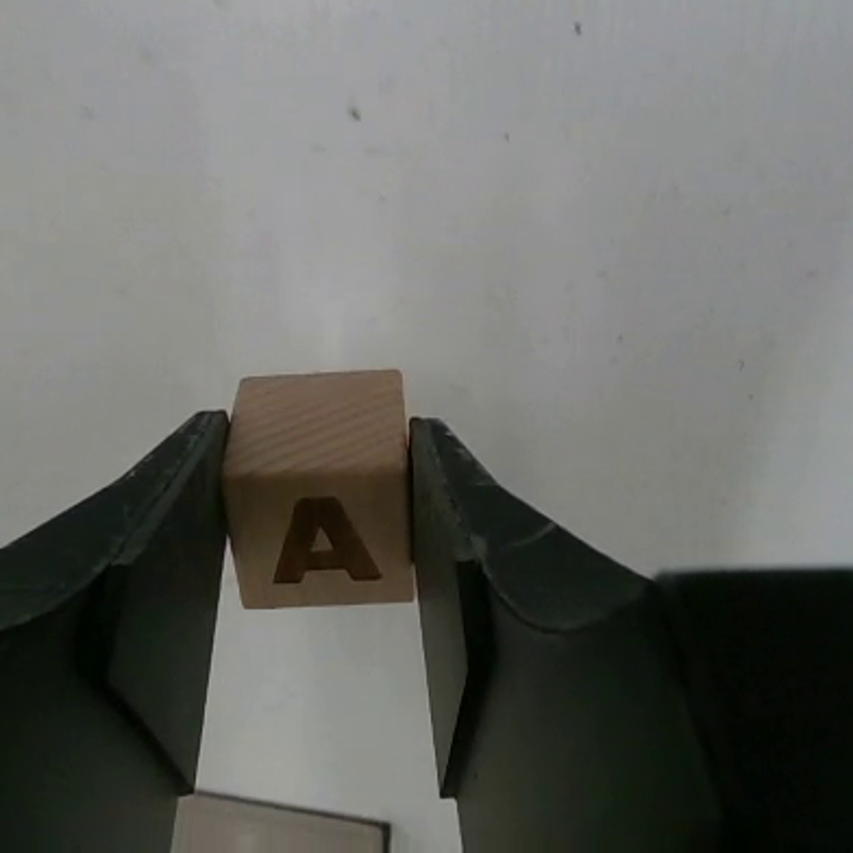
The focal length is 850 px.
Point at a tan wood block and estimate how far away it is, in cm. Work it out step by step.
Location: (318, 510)
Opposite edges: (311, 376), (321, 604)
Apparent size = √((321 − 311)² + (604 − 376)²) = 228 px
Real size ≈ 3.9 cm
Depth = focal length × real size ÷ apparent size = 850 × 3.9 ÷ 228 = 14.5 cm
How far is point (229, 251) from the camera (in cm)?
21.8
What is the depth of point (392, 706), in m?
0.26
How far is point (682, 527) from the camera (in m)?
0.23
